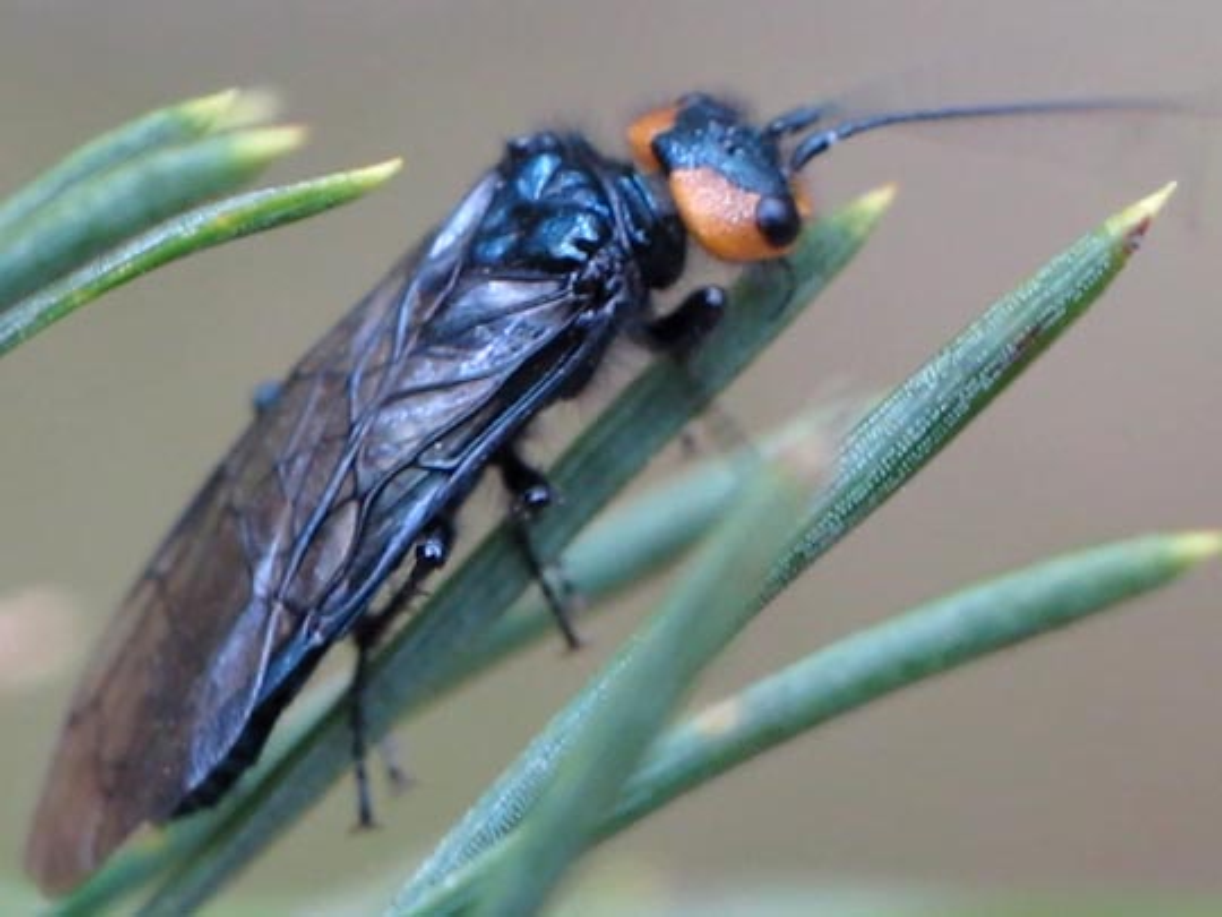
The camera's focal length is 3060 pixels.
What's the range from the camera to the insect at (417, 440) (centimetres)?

3.3

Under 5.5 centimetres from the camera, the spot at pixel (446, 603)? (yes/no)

yes

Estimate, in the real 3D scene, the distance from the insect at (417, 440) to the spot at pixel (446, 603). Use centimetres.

0.6

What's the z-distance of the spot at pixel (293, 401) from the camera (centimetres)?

3.3

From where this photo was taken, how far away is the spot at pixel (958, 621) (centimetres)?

2.5

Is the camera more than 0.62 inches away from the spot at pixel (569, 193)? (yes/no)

yes

